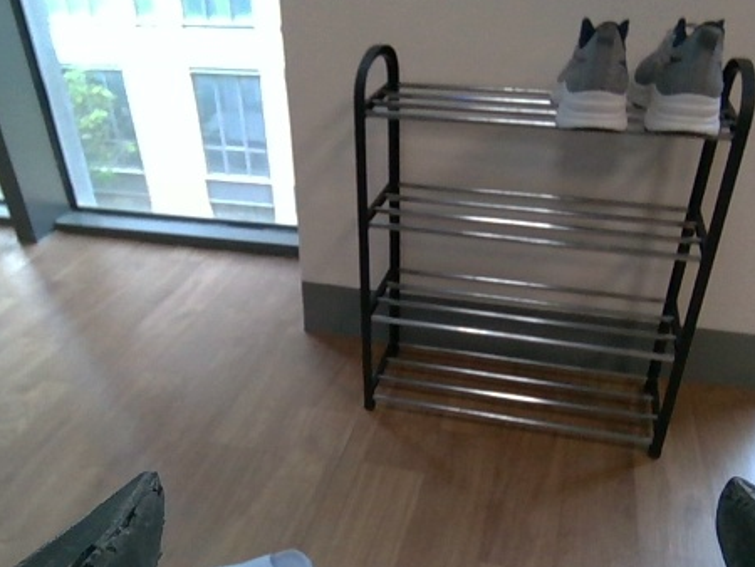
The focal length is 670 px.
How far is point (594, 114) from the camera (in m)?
0.802
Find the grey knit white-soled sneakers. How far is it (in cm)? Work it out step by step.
Pixel: (593, 71)
Endpoints: (561, 73), (629, 75)
Size in the image = sqrt((629 - 561)^2 + (75 - 73)^2) = 68 px
True size ≈ 8.0 cm
Distance from the camera = focal length * true size / size in the image = 670 * 8.0 / 68 = 78.8 cm
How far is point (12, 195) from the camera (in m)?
1.754
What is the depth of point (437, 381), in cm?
119.9
